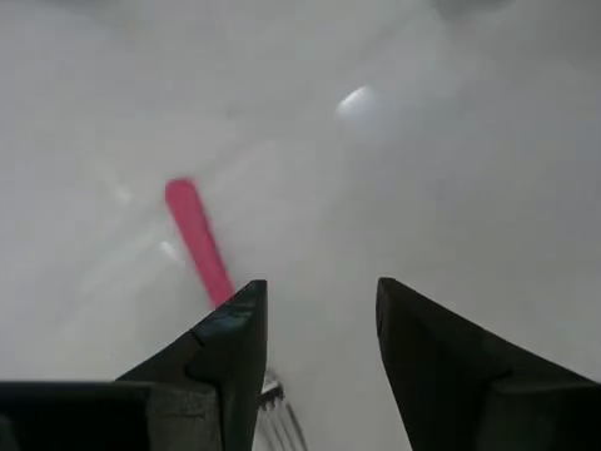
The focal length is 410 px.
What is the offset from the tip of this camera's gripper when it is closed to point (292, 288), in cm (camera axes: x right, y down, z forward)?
(-1.0, 2.1, 15.4)

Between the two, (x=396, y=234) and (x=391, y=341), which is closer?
(x=391, y=341)

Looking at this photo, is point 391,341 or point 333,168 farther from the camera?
point 333,168

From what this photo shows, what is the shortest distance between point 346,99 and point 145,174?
0.15 meters

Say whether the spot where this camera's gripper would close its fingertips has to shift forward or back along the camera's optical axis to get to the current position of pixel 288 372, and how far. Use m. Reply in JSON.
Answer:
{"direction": "forward", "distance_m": 0.147}

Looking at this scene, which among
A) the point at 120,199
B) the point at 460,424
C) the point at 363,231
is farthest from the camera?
the point at 363,231

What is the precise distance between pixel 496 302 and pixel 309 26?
23.6 centimetres

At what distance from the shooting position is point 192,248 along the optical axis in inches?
9.76

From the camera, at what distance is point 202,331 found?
74mm

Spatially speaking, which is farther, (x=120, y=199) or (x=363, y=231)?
(x=363, y=231)

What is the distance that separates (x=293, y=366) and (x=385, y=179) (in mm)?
140

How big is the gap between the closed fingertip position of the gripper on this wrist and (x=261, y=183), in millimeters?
167

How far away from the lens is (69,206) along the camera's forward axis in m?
0.24

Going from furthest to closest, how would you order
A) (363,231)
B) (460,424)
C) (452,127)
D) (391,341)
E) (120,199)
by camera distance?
(452,127) > (363,231) > (120,199) > (391,341) > (460,424)

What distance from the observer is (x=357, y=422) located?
0.26 meters

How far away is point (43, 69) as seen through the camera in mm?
244

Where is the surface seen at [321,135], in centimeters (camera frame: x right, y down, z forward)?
(1.4, -6.1, 28.0)

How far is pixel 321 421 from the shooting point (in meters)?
0.26

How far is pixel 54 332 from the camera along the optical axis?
0.751 ft

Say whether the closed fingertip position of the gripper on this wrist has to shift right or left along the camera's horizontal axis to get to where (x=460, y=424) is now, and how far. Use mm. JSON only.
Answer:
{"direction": "right", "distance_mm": 21}

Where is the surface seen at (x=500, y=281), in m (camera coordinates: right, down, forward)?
(0.143, 0.040, 0.298)

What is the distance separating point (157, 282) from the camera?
24.5cm

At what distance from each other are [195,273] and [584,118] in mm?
322

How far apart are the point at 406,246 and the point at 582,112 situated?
189 millimetres

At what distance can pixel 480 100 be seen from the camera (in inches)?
12.27

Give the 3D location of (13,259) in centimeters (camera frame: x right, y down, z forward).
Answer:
(-17.0, 2.0, 22.8)

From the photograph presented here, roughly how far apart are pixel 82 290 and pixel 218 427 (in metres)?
0.21
